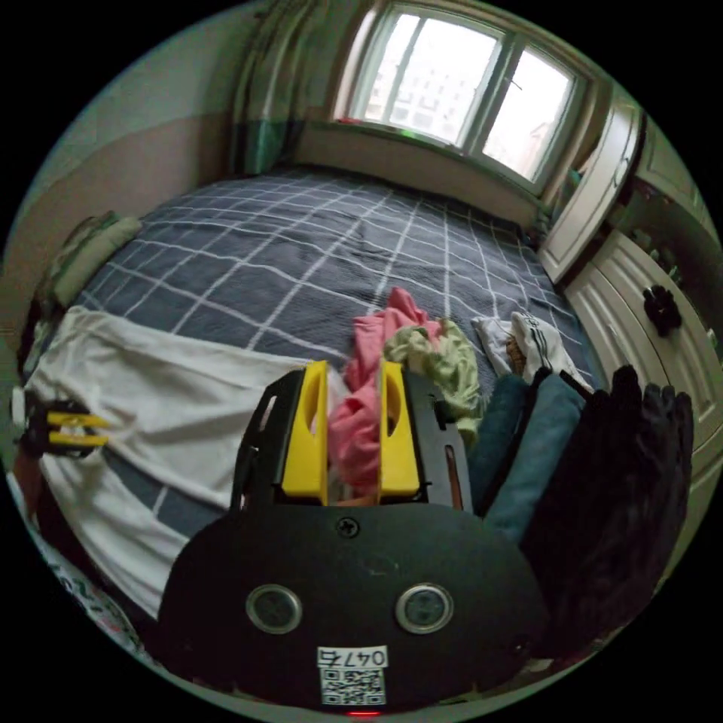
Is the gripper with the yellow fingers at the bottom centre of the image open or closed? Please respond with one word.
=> Open
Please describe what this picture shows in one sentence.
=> A fisheye view shows a black gripper with yellow fingers above a bed with a dark checked cover, on which assorted clothes are laid out, with a window and pale cabinets in the background.
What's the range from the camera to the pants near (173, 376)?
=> 10.1 inches
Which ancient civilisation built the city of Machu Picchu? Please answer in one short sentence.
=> Machu Picchu was built by the Inca civilisation.
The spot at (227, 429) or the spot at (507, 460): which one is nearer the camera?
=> the spot at (507, 460)
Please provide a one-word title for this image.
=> Laundry
